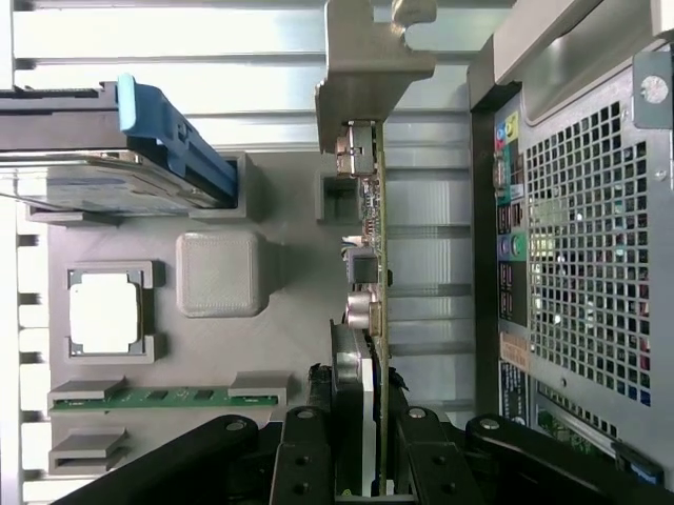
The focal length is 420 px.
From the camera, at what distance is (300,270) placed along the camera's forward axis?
0.276 m

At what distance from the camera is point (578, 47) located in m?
0.191

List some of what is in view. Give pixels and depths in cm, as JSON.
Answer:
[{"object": "gpu", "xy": [371, 263], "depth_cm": 13.0}]

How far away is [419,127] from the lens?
283mm

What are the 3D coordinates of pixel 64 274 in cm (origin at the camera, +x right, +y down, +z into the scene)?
(-17.1, 1.1, 25.9)

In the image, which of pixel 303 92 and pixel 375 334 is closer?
pixel 375 334

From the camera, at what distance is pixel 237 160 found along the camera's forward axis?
0.776ft

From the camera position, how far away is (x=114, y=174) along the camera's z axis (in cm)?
14.9

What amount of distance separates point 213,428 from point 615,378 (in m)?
0.149

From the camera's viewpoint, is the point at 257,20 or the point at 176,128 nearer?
the point at 176,128

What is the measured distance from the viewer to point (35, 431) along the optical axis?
0.916ft

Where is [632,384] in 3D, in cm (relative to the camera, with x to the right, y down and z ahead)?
(10.7, 4.6, 14.9)

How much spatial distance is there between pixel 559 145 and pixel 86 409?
0.296 meters

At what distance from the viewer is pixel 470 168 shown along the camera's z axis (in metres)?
0.269

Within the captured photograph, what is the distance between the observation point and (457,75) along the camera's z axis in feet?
0.928

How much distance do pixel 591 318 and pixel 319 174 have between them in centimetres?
15.2

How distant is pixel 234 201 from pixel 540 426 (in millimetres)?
232

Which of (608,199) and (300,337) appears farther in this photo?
(300,337)
